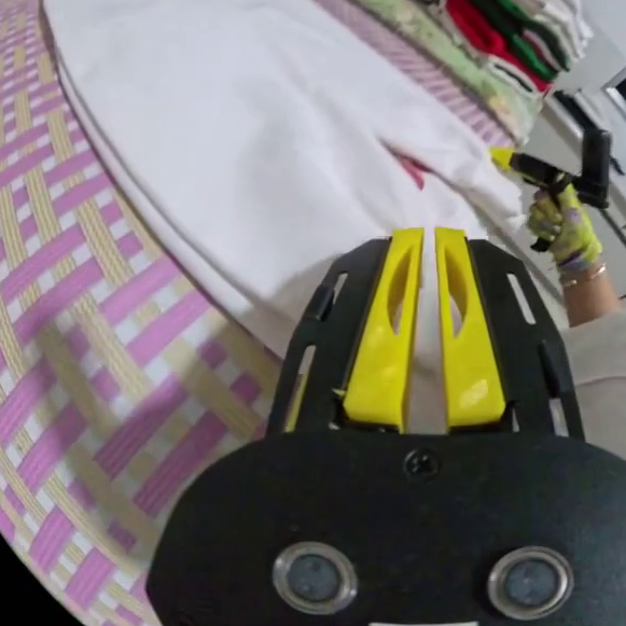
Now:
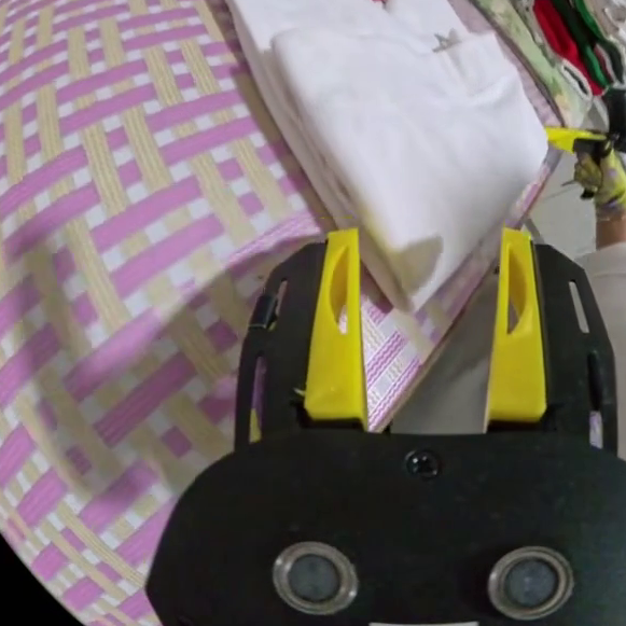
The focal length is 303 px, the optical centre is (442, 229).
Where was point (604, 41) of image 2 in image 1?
[533, 23]
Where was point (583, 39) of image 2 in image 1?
[508, 28]
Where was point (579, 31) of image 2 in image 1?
[501, 20]
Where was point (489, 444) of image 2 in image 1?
on the gripper
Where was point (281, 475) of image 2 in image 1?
on the gripper
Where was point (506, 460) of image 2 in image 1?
on the gripper
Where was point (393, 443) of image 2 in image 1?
on the gripper
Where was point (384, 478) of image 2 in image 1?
on the gripper
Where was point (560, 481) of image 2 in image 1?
on the gripper
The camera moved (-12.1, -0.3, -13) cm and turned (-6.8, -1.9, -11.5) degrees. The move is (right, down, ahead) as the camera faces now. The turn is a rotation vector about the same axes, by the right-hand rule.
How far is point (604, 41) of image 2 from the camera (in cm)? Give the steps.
In image 1: (533, 23)
Lens distortion: too large to triangulate
Estimated depth: about 73.1 cm
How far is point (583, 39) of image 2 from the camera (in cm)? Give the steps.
In image 1: (508, 28)
Lens distortion: too large to triangulate
Estimated depth: about 76.0 cm
